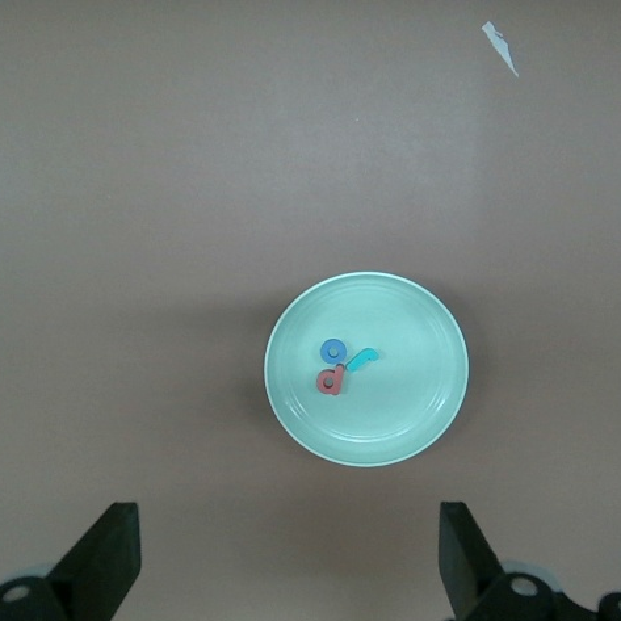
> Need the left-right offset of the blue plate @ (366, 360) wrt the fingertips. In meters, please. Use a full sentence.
Seen from the wrist camera, the blue plate @ (366, 360) is offset from the fingertips by 0.053 m to the right.
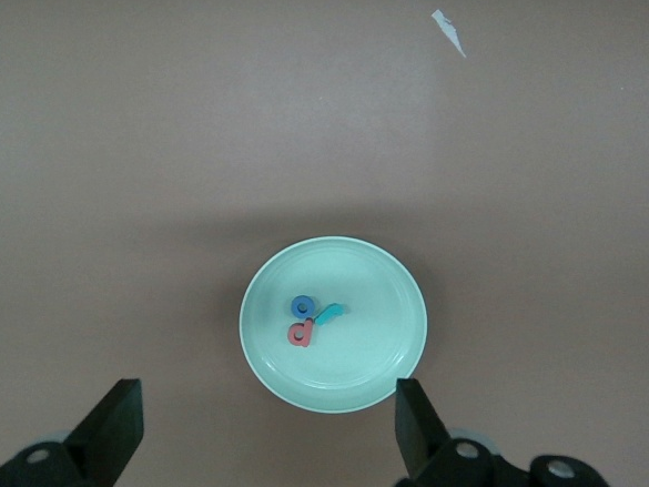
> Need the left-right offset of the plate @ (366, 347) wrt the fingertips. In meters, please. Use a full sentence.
Seen from the wrist camera, the plate @ (366, 347) is offset from the fingertips by 0.086 m to the right.
